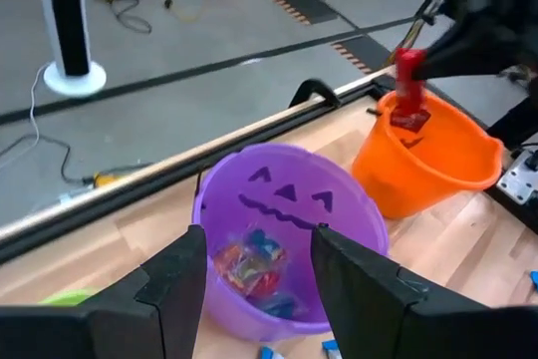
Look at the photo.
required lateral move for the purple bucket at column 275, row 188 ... right
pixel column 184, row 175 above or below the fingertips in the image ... above
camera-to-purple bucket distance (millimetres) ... 371
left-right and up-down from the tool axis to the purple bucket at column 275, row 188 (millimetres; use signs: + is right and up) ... 40, -78
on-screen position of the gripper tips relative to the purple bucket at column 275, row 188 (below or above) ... below
